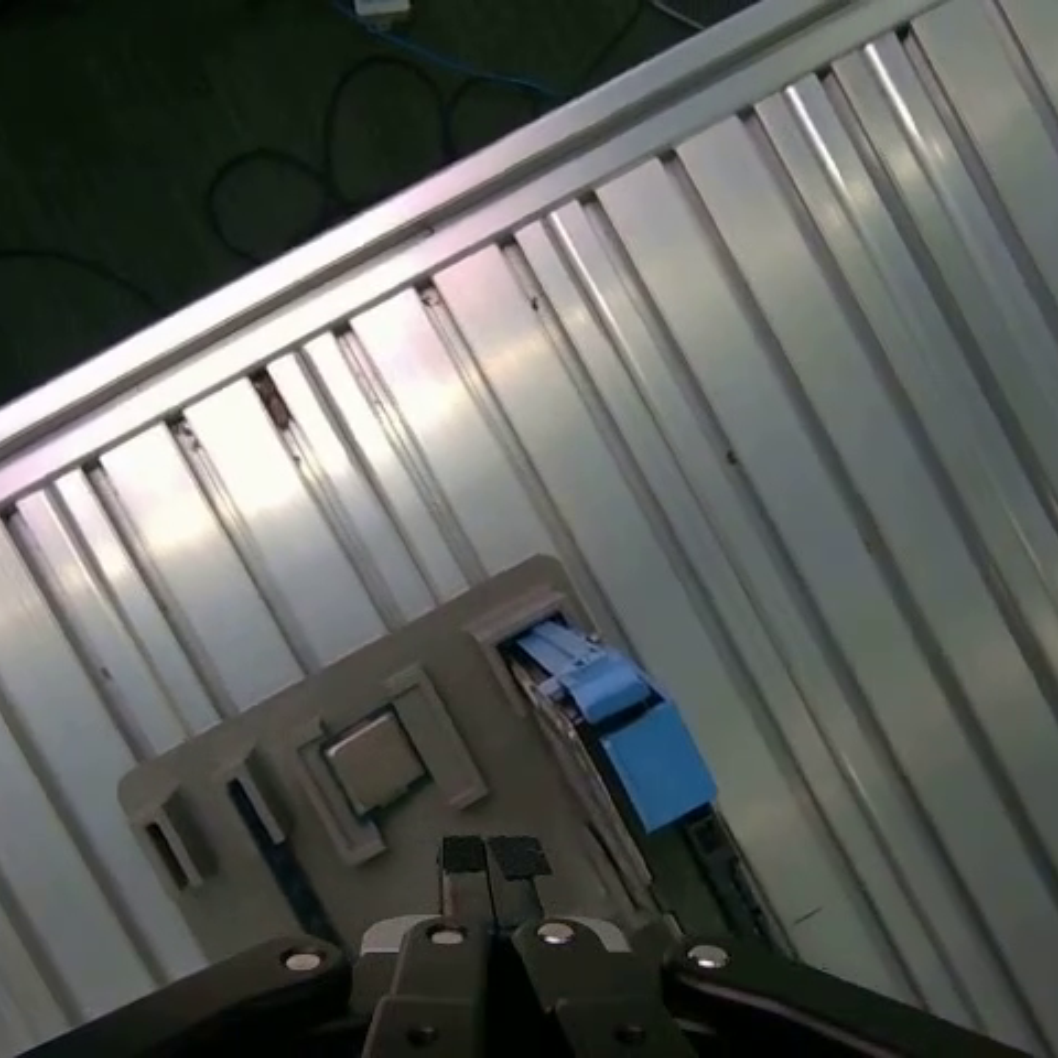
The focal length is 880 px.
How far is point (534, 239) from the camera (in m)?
0.374
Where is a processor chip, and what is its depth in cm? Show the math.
Pixel: (375, 763)
Edges: (338, 784), (412, 744)
Size in the image = sqrt((412 - 338)^2 + (784 - 744)^2) = 84 px
Actual size ≈ 3.4 cm
Distance from the camera = focal length * actual size / size in the image = 880 * 3.4 / 84 = 35.6 cm
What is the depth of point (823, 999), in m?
0.100
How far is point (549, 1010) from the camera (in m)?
0.096
